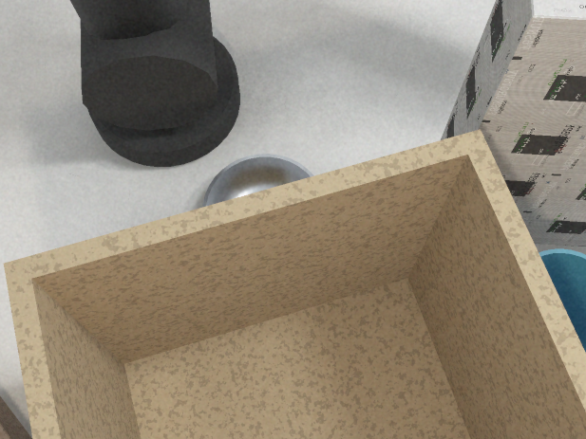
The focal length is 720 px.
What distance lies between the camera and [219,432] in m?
0.541

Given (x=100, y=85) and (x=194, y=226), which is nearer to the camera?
(x=194, y=226)

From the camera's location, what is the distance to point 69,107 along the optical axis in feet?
2.140

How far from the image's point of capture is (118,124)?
574 millimetres

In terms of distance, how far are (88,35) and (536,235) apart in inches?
15.00

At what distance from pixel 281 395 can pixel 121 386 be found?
0.395 ft

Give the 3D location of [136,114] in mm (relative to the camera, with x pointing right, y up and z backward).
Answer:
(-122, 82, -563)

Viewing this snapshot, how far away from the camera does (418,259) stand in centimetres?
54.1

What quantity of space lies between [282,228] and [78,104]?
0.333 metres

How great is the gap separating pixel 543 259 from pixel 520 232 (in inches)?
5.59

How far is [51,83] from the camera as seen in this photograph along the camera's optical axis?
66.2 cm

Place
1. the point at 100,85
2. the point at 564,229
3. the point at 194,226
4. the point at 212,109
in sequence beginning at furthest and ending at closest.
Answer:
the point at 212,109 > the point at 564,229 > the point at 100,85 > the point at 194,226

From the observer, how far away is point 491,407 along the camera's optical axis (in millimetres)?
470

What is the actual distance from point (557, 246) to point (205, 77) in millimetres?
320

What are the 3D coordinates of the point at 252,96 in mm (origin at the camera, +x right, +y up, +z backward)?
(-37, 113, -657)

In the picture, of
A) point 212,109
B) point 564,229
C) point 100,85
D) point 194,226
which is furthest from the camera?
point 212,109

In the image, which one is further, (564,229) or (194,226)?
(564,229)

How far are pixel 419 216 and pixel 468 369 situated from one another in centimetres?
11.9

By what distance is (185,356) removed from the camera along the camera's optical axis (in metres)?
0.563

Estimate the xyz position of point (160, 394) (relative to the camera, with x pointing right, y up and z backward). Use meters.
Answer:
(-0.102, -0.134, -0.552)

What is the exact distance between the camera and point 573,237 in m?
0.585

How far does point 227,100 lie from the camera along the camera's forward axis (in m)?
0.615
